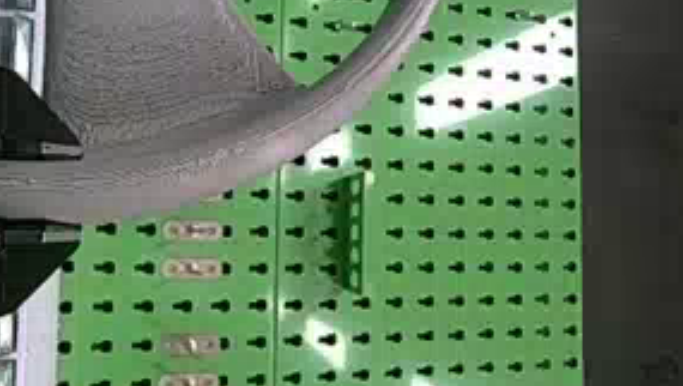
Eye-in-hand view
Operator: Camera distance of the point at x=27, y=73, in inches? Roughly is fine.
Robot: Approximately 19 inches
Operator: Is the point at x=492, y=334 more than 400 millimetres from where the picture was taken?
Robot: Yep
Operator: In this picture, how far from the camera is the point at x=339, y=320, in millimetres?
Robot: Approximately 729 millimetres
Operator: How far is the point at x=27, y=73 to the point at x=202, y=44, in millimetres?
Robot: Approximately 429 millimetres
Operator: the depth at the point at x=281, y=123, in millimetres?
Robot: Approximately 137 millimetres
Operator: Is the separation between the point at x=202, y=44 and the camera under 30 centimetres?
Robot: Yep
